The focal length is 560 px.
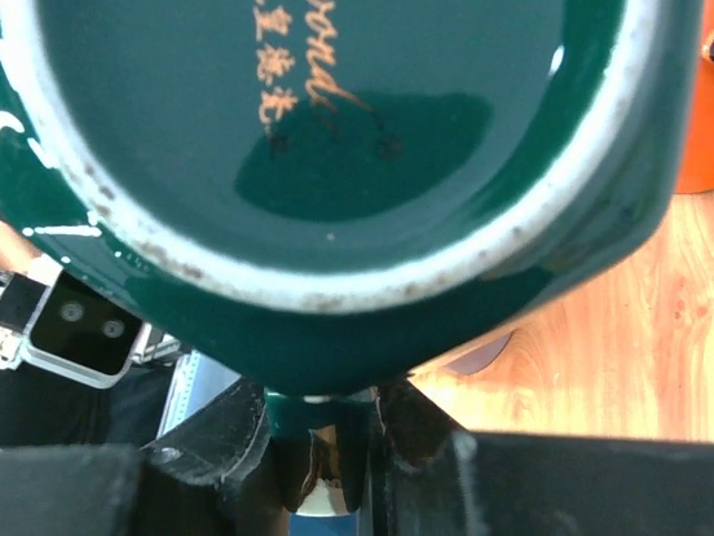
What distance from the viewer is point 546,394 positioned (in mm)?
330

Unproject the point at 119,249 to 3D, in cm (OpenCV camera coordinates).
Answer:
(-2.9, -0.2, 6.6)

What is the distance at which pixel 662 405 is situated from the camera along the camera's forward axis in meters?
0.274

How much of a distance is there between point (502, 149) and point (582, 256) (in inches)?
0.65

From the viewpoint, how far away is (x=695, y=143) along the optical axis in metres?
0.266

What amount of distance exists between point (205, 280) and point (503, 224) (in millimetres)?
36

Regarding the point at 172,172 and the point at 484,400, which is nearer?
the point at 172,172

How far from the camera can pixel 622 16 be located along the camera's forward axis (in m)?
0.065

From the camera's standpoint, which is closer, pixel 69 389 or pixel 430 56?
pixel 430 56

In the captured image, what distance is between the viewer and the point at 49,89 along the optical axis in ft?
0.211

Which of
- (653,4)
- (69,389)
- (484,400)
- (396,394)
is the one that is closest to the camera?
(653,4)

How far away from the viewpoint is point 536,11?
6.8 cm

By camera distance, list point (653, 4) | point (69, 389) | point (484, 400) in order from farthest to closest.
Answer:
point (69, 389), point (484, 400), point (653, 4)

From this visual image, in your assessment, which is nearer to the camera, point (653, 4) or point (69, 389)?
point (653, 4)

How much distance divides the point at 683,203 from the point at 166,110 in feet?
1.007

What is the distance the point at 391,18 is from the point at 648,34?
0.096 feet

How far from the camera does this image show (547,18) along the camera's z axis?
0.224 ft

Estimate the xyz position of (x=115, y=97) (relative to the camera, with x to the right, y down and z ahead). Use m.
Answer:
(-0.029, -0.021, 0.066)

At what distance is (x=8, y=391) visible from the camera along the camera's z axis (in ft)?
3.182

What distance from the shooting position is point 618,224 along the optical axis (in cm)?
7.0

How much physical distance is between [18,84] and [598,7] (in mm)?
69

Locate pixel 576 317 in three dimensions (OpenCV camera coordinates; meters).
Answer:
(0.128, 0.029, 0.332)
